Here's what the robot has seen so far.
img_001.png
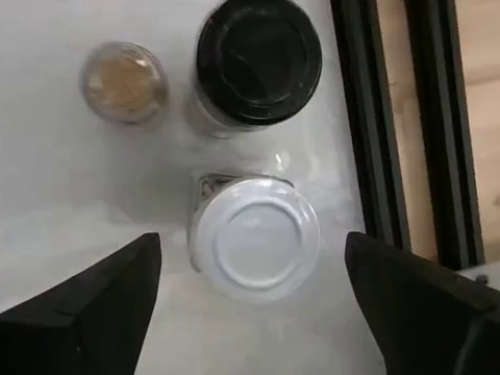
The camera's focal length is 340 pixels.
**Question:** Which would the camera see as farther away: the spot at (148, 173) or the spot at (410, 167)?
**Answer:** It would be the spot at (410, 167).

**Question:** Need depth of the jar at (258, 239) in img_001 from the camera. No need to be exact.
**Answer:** 118 millimeters or so.

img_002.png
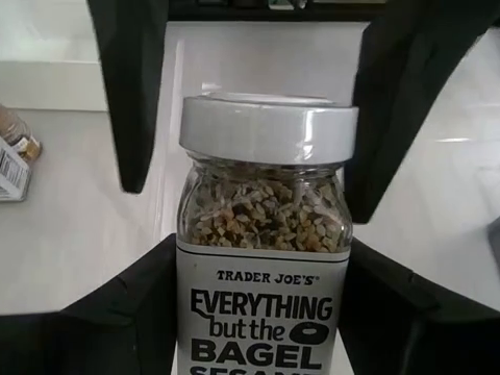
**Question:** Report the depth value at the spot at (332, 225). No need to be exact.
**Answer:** It's 79 millimeters away.

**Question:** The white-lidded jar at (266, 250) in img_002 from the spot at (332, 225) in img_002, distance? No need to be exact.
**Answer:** Approximately 16 millimeters.

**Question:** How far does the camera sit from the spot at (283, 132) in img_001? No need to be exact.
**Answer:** 228 millimeters, roughly.

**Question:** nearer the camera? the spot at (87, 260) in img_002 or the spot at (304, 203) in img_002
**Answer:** It looks like the spot at (304, 203) in img_002 is nearer.

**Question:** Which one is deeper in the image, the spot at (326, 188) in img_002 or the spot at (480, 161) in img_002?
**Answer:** The spot at (480, 161) in img_002 sits farther back.

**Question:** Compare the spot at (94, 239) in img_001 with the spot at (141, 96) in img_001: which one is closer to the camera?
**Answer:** The nearer one is the spot at (141, 96) in img_001.

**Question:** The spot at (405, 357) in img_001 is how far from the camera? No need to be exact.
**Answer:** It's about 80 millimeters away.

